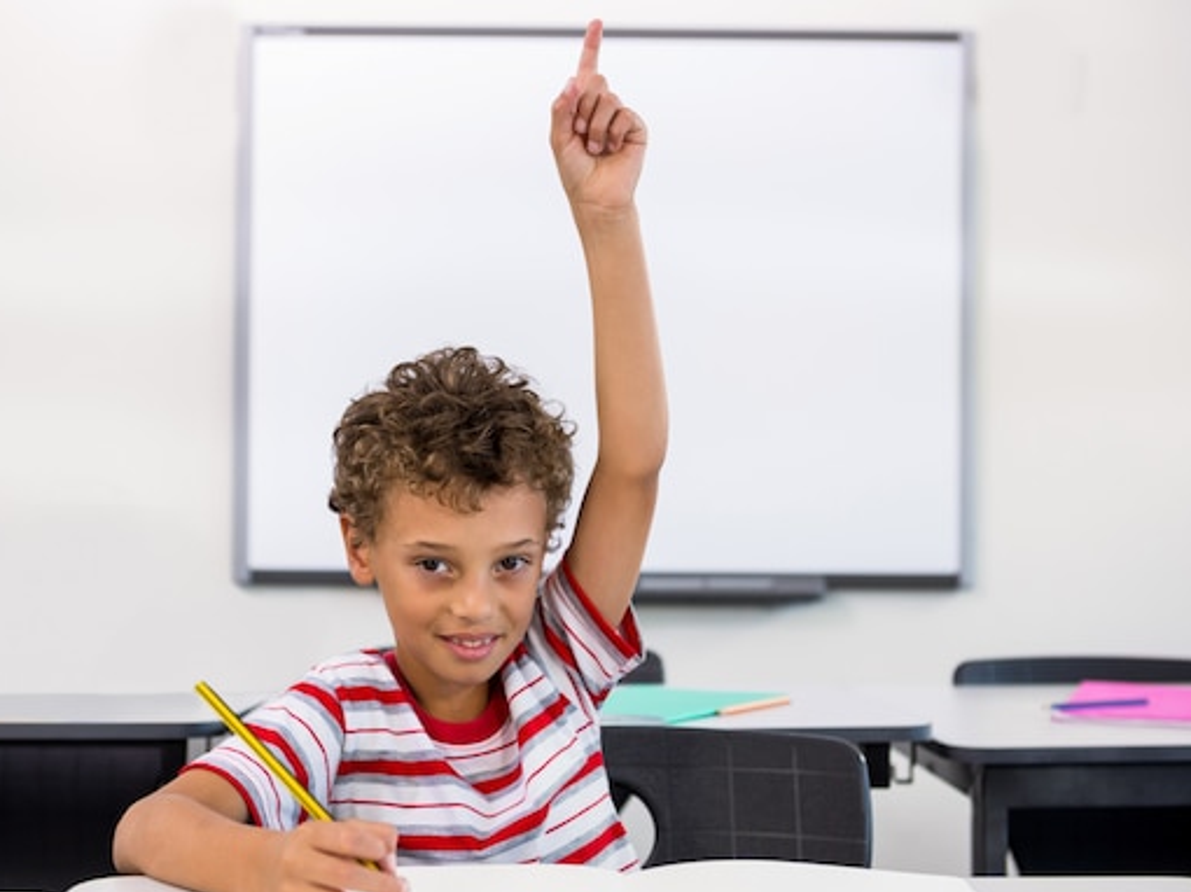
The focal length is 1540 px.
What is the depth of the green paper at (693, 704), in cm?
225.1
